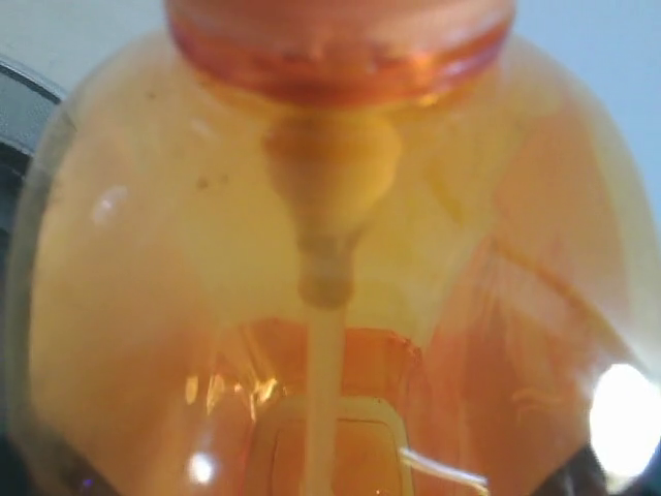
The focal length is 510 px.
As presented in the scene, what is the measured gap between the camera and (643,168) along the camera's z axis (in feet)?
1.39

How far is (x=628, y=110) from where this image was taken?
0.39 meters

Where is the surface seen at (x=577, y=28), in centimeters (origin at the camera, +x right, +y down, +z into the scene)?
(17.5, -13.9, 36.1)

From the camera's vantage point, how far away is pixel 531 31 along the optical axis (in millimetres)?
371

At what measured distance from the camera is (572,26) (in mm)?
361

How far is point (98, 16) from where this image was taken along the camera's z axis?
36.1 cm

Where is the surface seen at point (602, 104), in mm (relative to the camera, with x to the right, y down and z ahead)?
(212, -94, 398)

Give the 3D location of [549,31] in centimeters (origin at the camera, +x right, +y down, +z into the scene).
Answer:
(15.8, -13.9, 36.8)

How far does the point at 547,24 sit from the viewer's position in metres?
0.36

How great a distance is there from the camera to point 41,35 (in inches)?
12.96

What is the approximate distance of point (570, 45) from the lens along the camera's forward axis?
371 millimetres

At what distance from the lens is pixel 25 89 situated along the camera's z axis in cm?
21.0

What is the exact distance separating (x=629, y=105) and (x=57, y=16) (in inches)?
16.42
